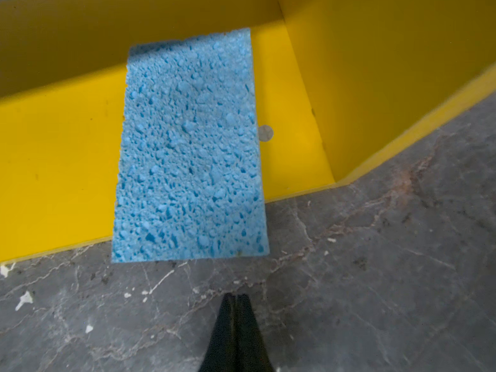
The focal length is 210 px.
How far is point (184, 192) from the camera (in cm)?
10.6
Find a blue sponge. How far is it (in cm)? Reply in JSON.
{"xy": [190, 212], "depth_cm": 10.4}
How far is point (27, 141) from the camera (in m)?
0.139
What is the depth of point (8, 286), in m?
0.131
